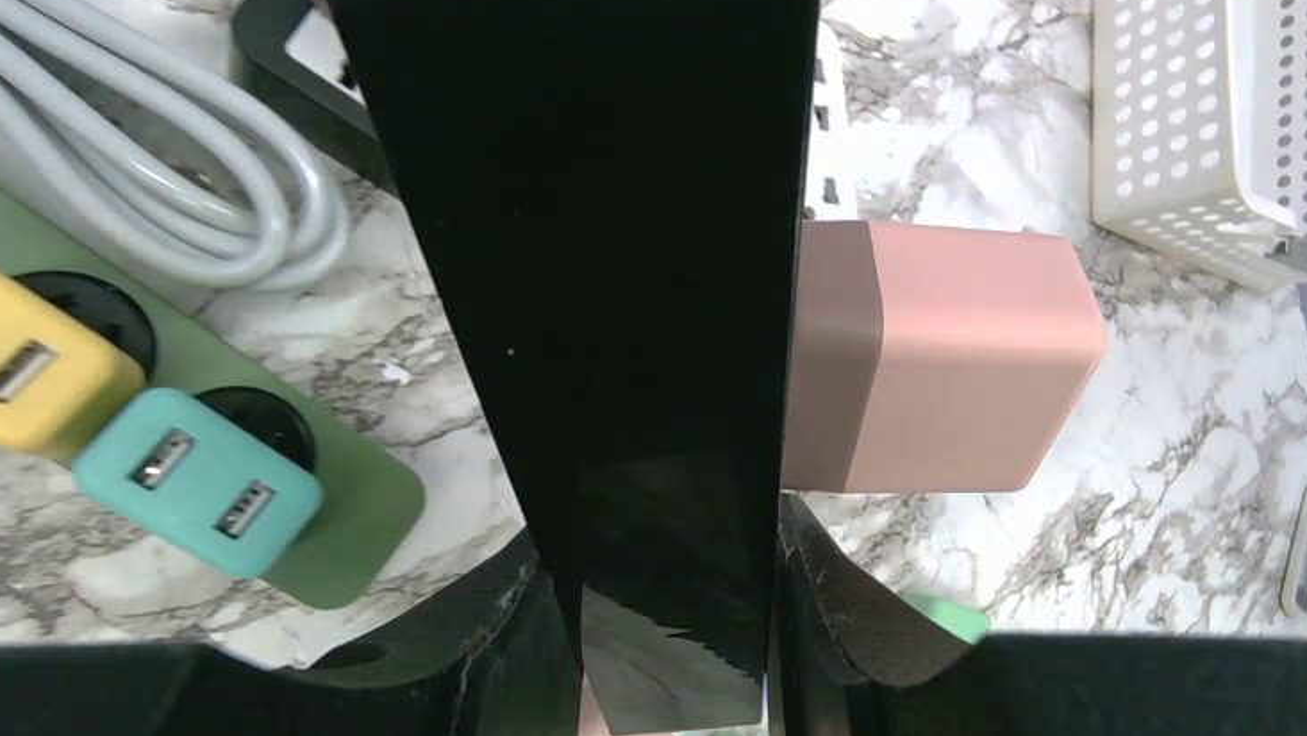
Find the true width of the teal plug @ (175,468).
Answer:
Approximately 2.5 centimeters.
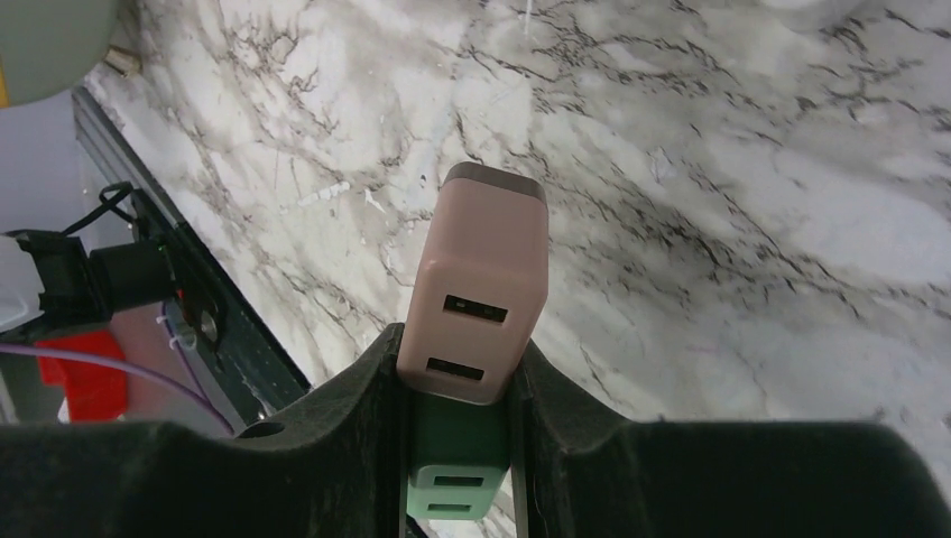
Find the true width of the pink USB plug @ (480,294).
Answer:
Approximately 2.5 centimeters.
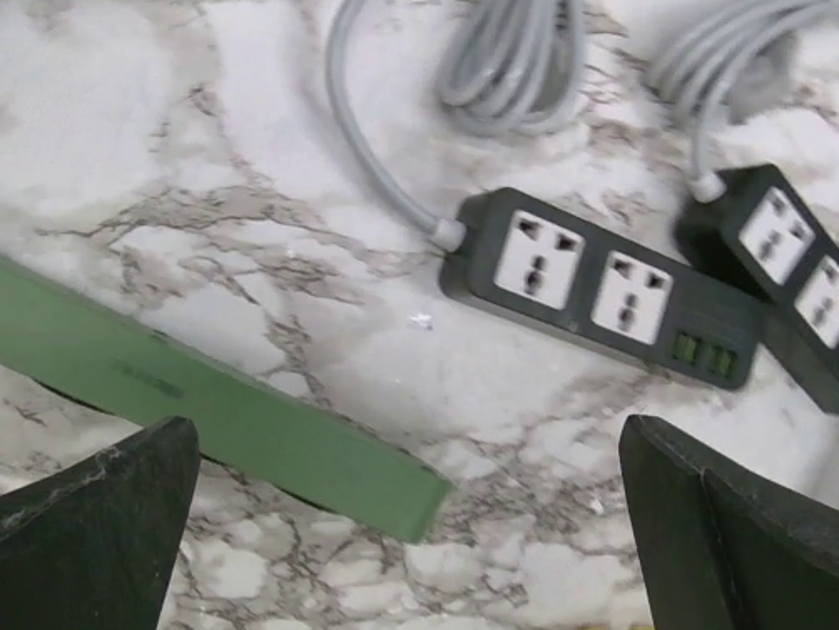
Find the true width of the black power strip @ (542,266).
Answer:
Approximately 5.0 centimeters.
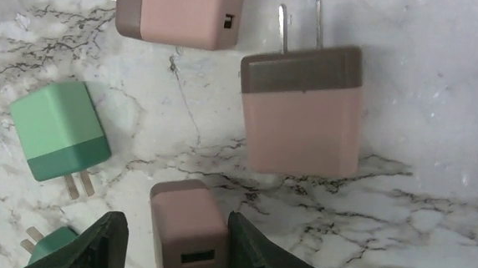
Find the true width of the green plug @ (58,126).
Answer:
Approximately 4.5 centimeters.
